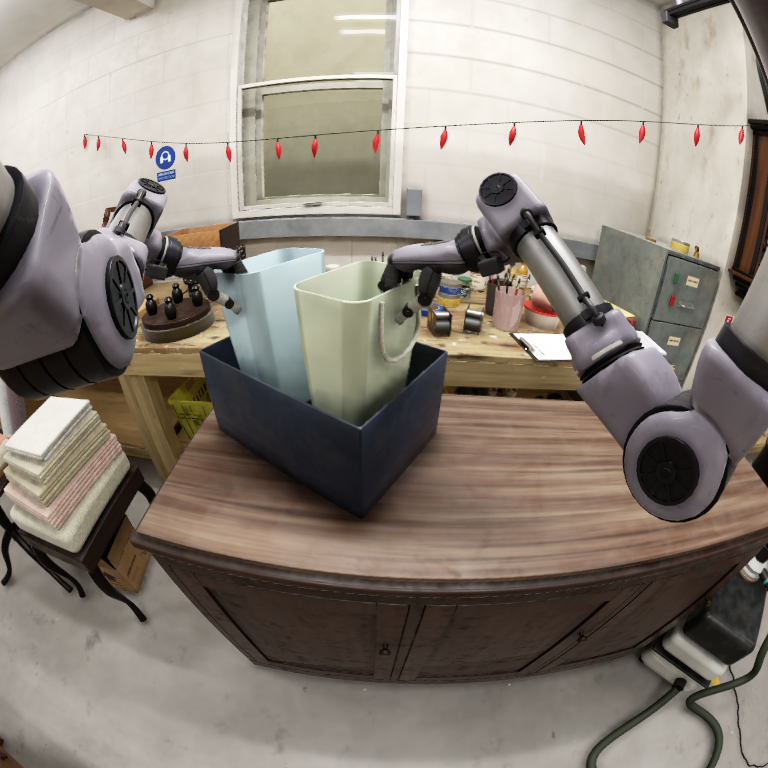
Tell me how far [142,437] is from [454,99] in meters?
2.36

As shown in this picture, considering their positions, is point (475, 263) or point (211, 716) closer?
point (475, 263)

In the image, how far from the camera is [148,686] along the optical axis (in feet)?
2.60

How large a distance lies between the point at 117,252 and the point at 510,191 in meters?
0.35

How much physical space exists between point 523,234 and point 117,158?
252.7 centimetres

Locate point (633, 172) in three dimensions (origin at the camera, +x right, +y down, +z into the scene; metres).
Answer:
(1.517, -1.286, 1.560)

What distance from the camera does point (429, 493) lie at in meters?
0.63

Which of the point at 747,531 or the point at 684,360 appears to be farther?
the point at 684,360

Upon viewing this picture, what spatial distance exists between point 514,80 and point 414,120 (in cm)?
61.8

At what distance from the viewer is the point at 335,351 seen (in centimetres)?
49.2

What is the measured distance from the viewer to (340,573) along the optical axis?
0.49 metres

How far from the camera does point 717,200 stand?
3.623 ft

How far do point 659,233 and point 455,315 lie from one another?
1.55m

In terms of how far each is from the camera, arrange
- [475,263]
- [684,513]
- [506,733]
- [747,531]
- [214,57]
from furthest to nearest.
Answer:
1. [214,57]
2. [506,733]
3. [747,531]
4. [475,263]
5. [684,513]

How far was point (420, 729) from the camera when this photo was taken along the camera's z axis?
31.81 inches

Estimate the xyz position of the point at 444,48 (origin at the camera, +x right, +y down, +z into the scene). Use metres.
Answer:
(0.315, -1.747, 1.285)

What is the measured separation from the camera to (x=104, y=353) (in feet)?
0.51

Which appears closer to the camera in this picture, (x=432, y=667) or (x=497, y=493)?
(x=497, y=493)

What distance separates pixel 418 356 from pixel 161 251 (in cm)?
49.6

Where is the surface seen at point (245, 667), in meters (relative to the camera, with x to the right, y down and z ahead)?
(-0.504, 1.031, 0.961)

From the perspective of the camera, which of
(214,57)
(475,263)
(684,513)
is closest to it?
(684,513)

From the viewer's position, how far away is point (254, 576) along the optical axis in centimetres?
48.7

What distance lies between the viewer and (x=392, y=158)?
164.2 centimetres
